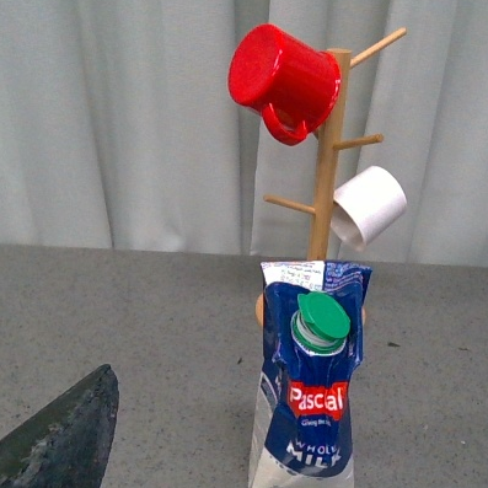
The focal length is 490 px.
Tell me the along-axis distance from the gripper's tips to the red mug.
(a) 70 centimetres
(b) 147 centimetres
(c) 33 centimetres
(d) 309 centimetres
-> (c)
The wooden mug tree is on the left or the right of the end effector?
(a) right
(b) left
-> (a)
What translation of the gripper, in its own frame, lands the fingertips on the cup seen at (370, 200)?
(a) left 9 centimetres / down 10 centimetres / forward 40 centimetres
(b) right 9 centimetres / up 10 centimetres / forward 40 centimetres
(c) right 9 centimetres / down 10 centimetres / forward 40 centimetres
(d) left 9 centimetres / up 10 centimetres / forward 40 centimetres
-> (c)
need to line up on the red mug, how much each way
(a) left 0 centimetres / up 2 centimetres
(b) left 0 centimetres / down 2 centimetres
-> (a)
